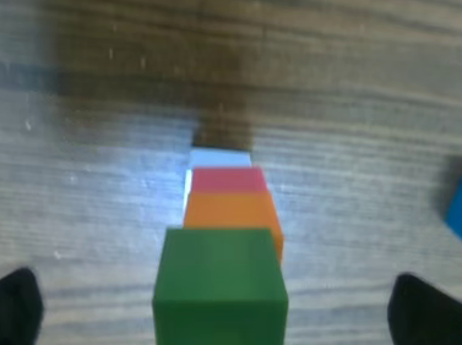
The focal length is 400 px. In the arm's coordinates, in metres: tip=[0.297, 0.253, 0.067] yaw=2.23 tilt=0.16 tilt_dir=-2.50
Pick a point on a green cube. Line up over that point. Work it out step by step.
Green cube: pixel (221, 295)
Spot straight below the gripper: (213, 293)
Error right in the picture ≈ 0.002 m
Error up in the picture ≈ 0.014 m
Picture right, in the arm's axes = (cos(yaw), sin(yaw)) = (cos(2.23), sin(2.23)) = (-0.612, 0.790)
Picture up, in the arm's axes = (-sin(yaw), cos(yaw)) = (-0.790, -0.612)
Move = error right × picture right + error up × picture up = 0.002 × (-0.612, 0.790) + 0.014 × (-0.790, -0.612) = (-0.012, -0.007) m
New position = tip + move = (0.297, 0.253) + (-0.012, -0.007) = (0.285, 0.246) m
Distance to move = √((-0.012)² + (-0.007)²) = 0.014 m
Lined up before the move (within 0.02 m)? 0.014 < 0.02, so yes
